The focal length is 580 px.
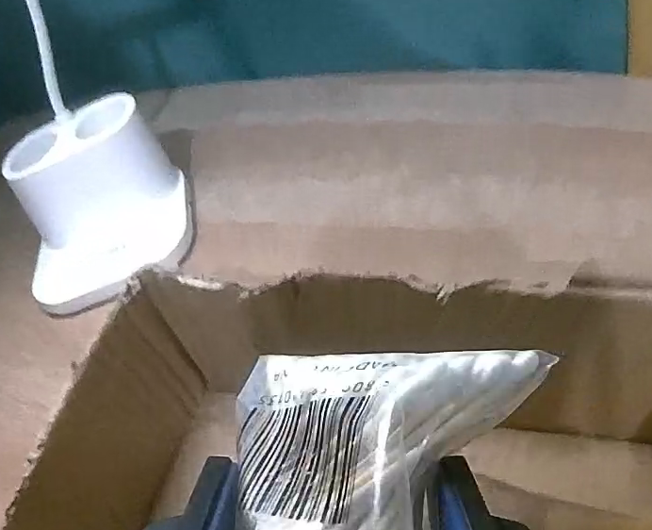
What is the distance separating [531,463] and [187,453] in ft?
0.42

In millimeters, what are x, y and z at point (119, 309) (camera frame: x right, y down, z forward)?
(-71, 14, 189)

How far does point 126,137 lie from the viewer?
29.8 cm

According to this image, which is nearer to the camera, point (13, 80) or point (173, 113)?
point (173, 113)

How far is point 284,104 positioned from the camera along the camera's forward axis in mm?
406

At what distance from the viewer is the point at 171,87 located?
0.48m

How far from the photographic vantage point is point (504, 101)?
13.50 inches

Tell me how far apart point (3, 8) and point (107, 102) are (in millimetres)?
246

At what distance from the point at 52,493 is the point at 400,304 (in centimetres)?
12.4

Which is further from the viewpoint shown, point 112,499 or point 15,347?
point 15,347

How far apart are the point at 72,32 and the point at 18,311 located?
0.871 ft

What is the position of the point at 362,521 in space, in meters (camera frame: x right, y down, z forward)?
(0.007, 0.047, 0.099)

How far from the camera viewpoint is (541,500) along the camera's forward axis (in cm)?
16.8

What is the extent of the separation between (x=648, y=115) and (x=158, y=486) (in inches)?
12.81

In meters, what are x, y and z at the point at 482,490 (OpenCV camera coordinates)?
(0.052, 0.074, 0.176)

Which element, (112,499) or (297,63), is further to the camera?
(297,63)

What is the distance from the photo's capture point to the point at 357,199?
309mm

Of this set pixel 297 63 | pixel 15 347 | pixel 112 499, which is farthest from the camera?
pixel 297 63

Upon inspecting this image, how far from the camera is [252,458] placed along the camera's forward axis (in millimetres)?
118

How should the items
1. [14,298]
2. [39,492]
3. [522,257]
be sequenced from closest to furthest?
[39,492] → [522,257] → [14,298]

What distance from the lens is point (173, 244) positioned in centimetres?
30.1

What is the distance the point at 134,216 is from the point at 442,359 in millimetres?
253

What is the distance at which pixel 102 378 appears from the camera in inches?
7.14
